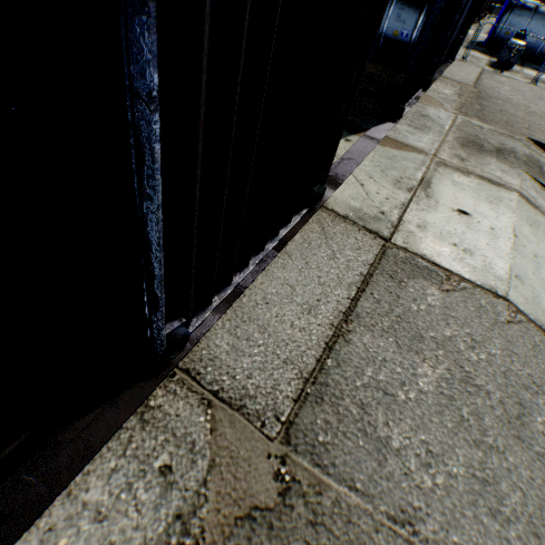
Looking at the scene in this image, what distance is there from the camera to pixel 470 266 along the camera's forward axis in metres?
6.87

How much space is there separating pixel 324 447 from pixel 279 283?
2.38m

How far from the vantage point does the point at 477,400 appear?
497 cm

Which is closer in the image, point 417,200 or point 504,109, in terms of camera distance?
point 417,200

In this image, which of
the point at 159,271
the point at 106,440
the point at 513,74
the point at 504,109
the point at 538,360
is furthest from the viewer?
the point at 513,74

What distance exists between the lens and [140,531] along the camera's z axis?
11.0ft

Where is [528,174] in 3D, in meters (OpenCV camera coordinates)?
(7.39, -2.86, 10.39)

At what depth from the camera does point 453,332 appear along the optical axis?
569cm

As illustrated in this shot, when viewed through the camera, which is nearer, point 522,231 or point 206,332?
point 206,332

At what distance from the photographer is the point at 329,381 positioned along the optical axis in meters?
4.71

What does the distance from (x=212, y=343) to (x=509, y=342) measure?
15.3ft

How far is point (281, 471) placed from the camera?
12.8 feet

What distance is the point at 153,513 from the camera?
3.46 metres

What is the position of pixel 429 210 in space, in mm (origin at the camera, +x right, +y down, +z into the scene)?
(3470, -1405, 7960)

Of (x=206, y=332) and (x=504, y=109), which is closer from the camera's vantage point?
(x=206, y=332)

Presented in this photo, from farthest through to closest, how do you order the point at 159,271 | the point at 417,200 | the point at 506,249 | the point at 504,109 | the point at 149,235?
1. the point at 504,109
2. the point at 417,200
3. the point at 506,249
4. the point at 159,271
5. the point at 149,235

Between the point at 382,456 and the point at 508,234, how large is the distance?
6.08 meters

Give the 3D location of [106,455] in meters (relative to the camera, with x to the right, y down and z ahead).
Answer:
(-1.69, 1.84, 3.68)

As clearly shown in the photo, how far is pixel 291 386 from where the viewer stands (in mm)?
4569

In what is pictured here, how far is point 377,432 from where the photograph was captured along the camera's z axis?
14.4 feet

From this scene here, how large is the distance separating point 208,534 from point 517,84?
22.0m

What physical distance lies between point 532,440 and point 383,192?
522cm

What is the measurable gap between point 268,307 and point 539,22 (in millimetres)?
29827
